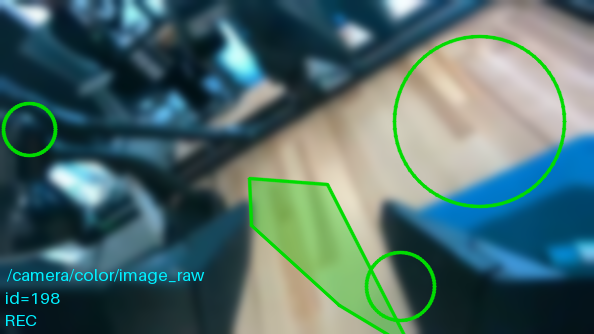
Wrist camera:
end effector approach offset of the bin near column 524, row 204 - 18 cm.
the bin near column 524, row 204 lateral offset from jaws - 23 cm right.
